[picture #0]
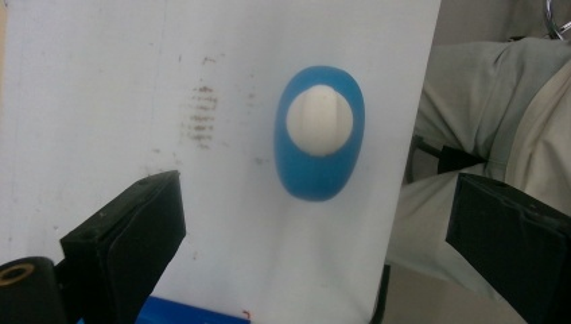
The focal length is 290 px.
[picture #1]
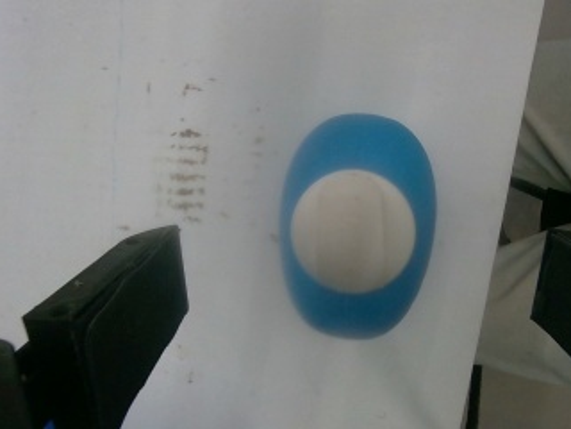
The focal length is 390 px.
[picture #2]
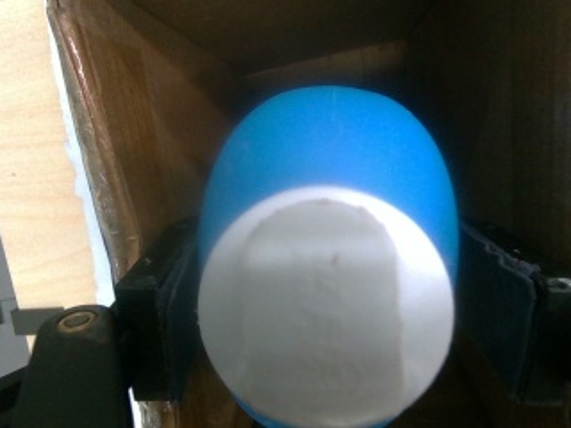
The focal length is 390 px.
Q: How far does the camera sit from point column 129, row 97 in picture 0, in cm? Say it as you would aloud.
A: thirty-five centimetres
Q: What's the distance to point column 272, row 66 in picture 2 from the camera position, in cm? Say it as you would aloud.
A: twenty-one centimetres
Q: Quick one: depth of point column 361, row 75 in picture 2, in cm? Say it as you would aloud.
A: twenty-two centimetres
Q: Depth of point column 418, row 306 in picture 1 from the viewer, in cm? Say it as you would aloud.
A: twenty-eight centimetres
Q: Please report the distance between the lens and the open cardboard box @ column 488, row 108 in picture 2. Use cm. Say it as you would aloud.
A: ten centimetres
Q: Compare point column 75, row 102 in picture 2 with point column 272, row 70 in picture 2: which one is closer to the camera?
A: point column 75, row 102 in picture 2
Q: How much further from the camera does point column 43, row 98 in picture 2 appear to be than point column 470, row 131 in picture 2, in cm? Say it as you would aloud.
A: fourteen centimetres
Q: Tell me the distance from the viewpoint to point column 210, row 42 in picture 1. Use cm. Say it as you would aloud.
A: twenty-nine centimetres
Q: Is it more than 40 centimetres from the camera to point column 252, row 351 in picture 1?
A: no
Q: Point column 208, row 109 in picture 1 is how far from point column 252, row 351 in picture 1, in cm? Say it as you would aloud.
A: nineteen centimetres
